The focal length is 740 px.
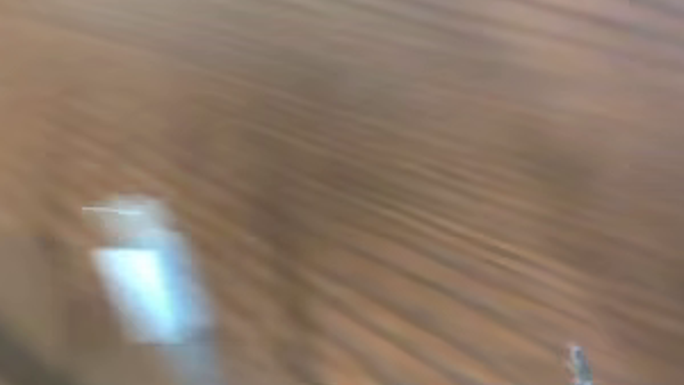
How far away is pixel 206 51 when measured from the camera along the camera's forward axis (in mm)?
441

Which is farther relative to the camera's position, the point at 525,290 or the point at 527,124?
the point at 527,124

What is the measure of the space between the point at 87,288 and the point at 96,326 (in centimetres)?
2.4

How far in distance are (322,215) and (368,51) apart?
0.100 metres

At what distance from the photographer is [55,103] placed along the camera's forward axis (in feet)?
1.506

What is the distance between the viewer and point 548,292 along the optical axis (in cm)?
31.1

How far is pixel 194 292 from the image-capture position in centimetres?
35.5

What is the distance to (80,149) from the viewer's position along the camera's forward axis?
43.1cm

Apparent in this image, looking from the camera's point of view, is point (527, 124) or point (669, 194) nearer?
point (669, 194)

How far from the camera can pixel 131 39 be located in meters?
0.469

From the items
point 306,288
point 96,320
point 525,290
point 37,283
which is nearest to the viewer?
point 525,290

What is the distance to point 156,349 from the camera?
0.343 meters

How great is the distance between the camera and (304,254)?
349mm

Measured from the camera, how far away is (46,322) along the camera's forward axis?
0.369m

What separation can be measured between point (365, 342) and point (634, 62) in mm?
170

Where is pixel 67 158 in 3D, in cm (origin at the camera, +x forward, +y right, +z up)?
(42.9, -16.7, 2.1)

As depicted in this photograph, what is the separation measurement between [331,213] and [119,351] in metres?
0.123

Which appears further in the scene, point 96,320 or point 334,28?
point 334,28

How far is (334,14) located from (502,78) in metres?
0.107

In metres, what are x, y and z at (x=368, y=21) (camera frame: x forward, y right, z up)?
(0.415, 0.012, 0.093)

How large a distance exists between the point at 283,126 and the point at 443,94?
0.266 feet

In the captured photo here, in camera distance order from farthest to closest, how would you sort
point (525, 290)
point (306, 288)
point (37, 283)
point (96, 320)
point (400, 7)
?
point (400, 7), point (37, 283), point (96, 320), point (306, 288), point (525, 290)

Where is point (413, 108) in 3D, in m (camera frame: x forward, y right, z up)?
(0.376, 0.033, 0.041)
